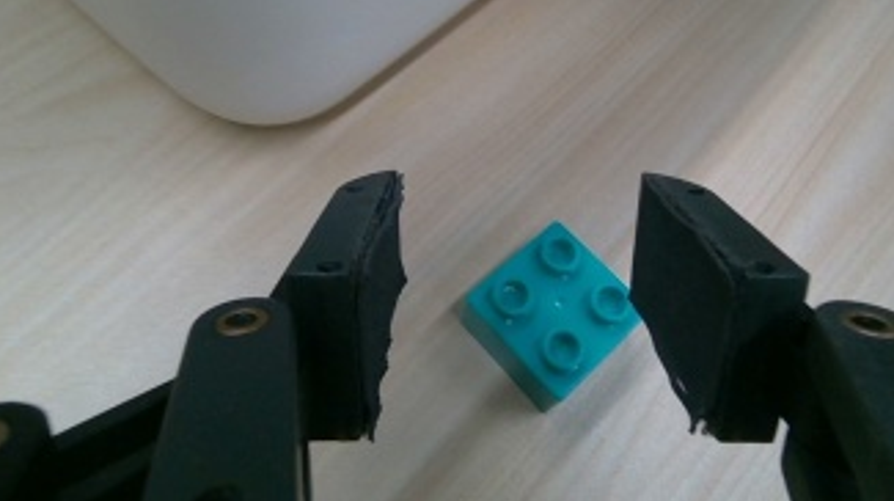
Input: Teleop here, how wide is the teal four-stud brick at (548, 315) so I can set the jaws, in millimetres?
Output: 34 millimetres
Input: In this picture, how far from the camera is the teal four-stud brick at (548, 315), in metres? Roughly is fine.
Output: 0.14 metres
